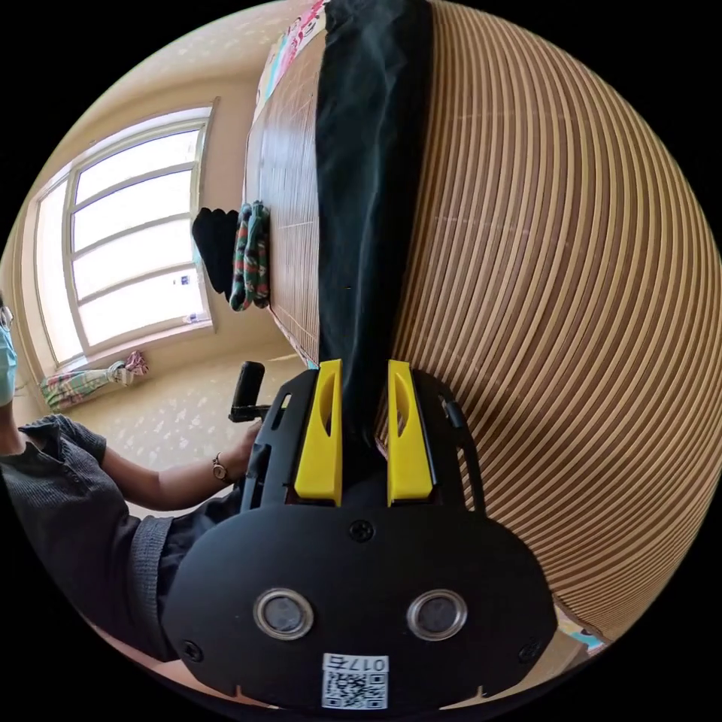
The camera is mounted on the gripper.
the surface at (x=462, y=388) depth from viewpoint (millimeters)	131
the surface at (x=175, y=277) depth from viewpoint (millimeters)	1259
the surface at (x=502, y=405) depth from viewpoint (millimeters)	107
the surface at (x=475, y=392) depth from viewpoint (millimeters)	123
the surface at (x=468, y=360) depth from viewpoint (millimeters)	123
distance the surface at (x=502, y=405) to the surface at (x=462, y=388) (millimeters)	30
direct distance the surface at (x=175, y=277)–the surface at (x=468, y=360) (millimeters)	2072
